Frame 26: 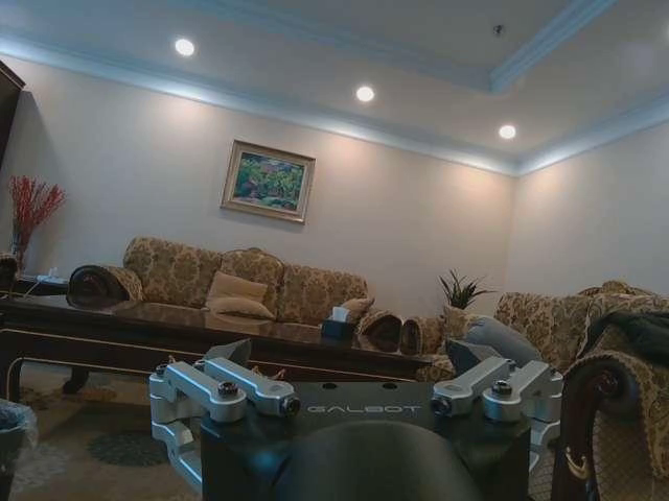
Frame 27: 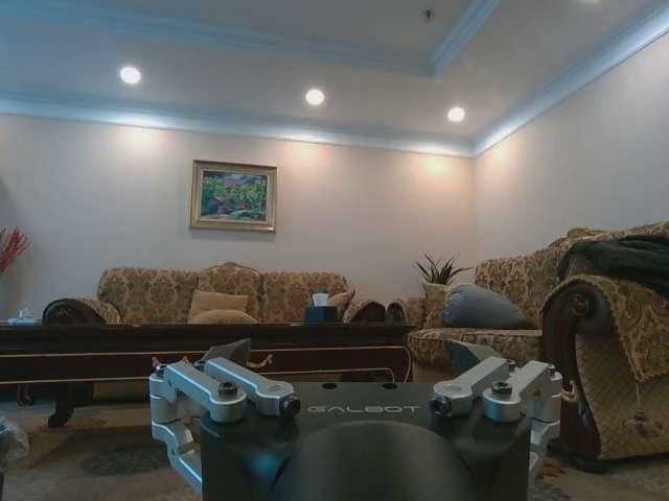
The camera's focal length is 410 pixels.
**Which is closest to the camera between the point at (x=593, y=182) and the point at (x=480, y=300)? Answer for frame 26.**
the point at (x=593, y=182)

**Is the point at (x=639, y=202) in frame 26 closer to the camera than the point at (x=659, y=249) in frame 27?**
no

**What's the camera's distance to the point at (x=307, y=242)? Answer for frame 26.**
3.91 metres

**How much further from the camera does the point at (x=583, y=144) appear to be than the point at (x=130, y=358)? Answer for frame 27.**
1.64 metres

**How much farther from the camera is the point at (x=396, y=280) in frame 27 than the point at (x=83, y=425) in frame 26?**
2.42 metres

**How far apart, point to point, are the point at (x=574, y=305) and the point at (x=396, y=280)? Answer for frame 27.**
2.73 metres

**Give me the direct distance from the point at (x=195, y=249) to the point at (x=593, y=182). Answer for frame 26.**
3.39 metres

